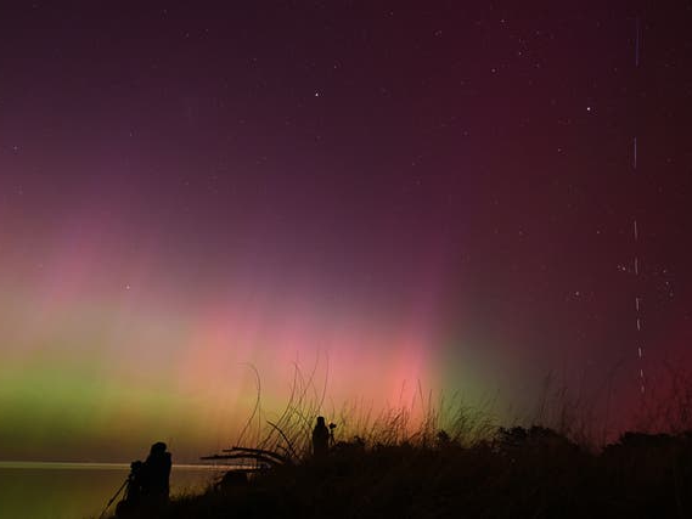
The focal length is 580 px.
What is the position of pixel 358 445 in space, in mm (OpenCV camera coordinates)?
(195, 3041, 9546)

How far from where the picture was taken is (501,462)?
24.8ft

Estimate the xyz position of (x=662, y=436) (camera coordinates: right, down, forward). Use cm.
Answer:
(506, 284, 945)

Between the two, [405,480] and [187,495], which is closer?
[405,480]

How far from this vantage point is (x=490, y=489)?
6.49 meters

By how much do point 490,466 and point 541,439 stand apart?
5.76 ft

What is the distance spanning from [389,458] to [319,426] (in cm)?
384

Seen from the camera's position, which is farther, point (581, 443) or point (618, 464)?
point (581, 443)

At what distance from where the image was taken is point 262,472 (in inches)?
368

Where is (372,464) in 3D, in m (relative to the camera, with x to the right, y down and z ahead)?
(0.36, 2.79, 7.93)

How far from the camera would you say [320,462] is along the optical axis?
8.46 meters

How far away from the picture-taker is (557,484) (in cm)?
638

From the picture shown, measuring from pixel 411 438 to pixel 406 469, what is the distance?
7.35ft

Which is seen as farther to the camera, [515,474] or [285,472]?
[285,472]

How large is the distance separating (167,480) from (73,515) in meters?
60.1

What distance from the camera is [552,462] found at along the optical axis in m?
7.37

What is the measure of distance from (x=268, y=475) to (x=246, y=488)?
2.69 ft

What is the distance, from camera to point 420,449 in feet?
28.0

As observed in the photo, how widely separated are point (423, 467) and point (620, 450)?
9.71 feet

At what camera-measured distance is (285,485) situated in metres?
7.50

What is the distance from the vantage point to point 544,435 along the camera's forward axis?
9.06 meters
